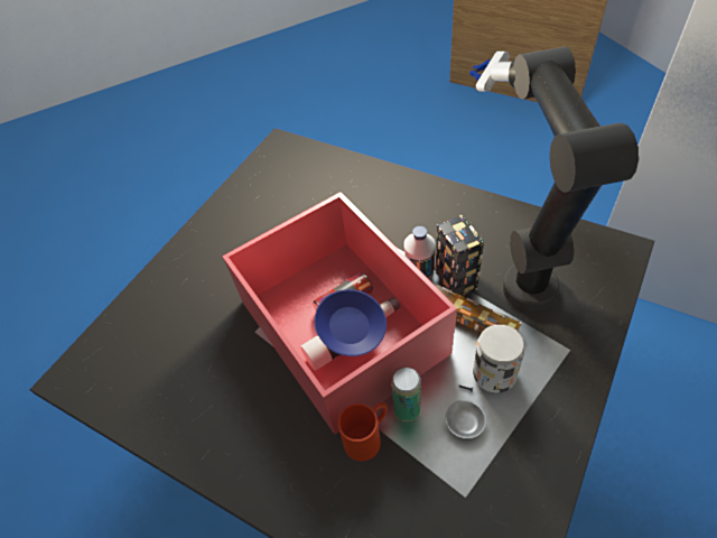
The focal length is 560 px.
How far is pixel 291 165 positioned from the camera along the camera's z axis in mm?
1603

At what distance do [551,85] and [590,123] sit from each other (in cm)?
19.0

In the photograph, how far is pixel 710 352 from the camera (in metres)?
2.135

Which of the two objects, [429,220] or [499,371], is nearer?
[499,371]

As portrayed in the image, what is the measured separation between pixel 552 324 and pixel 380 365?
1.410 feet

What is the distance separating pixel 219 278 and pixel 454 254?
57.8 centimetres

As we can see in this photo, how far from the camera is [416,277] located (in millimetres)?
1127

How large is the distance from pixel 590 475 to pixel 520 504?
1066 millimetres

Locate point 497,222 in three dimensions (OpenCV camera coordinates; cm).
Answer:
(34.9, -11.6, 140.6)

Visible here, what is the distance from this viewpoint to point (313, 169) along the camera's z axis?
1584mm

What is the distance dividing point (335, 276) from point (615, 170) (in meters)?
0.685

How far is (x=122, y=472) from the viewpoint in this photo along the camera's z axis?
2.038m

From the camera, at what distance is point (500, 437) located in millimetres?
1072

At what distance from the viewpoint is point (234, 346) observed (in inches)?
49.06

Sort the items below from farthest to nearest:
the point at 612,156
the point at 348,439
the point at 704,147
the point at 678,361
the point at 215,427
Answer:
the point at 678,361, the point at 704,147, the point at 215,427, the point at 348,439, the point at 612,156

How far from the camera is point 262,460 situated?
3.555 ft

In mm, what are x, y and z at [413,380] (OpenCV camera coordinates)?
(100, 201, 1013)

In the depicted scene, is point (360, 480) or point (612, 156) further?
point (360, 480)

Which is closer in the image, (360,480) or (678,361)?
(360,480)

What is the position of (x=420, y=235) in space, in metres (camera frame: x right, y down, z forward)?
(0.134, -0.071, 1.214)

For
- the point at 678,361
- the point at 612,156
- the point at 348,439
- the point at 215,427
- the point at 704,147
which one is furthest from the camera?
the point at 678,361

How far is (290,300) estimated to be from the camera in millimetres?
1306

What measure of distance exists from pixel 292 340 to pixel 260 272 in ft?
0.563
